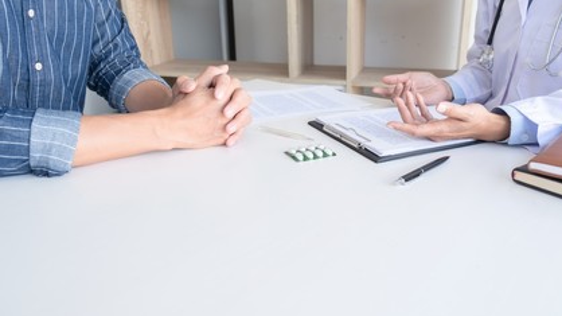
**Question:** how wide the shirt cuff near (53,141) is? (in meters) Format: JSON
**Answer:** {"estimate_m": 0.08}

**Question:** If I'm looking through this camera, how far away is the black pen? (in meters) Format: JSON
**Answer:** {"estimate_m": 1.15}

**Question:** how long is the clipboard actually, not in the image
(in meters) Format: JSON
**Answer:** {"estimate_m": 0.32}

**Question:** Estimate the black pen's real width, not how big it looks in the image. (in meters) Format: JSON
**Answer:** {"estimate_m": 0.01}

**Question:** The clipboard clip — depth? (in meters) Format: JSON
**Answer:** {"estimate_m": 1.30}

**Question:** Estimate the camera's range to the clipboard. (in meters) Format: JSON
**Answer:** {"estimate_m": 1.31}

